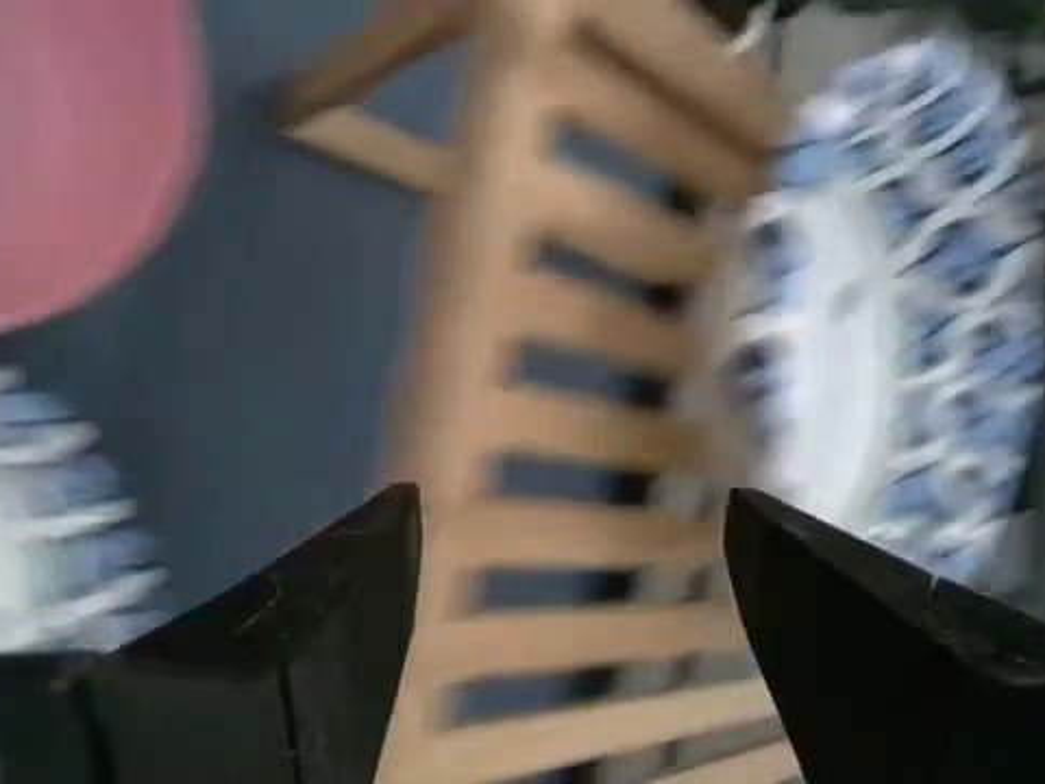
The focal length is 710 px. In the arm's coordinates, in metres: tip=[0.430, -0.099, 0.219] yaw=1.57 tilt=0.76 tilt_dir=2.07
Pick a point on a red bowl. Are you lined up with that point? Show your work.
Red bowl: pixel (7, 120)
Spot straight below the gripper: (204, 435)
Gap right in the image ≈ -0.057 m
Gap up in the image ≈ 0.099 m
Image right, in the arm's axes = (cos(yaw), sin(yaw)) = (cos(1.57), sin(1.57)) = (0.001, 1.000)
Image up, in the arm's axes = (-sin(yaw), cos(yaw)) = (-1.000, 0.001)
Move = gap right · image right + gap up · image up = -0.057 · (0.001, 1.000) + 0.099 · (-1.000, 0.001) = (-0.099, -0.057) m
Goal = tip + move = (0.430, -0.099) + (-0.099, -0.057) = (0.331, -0.156) m
Length of the move = √((-0.099)² + (-0.057)²) = 0.114 m
Lined up (within 0.02 m)? 0.114 ≥ 0.02, so no
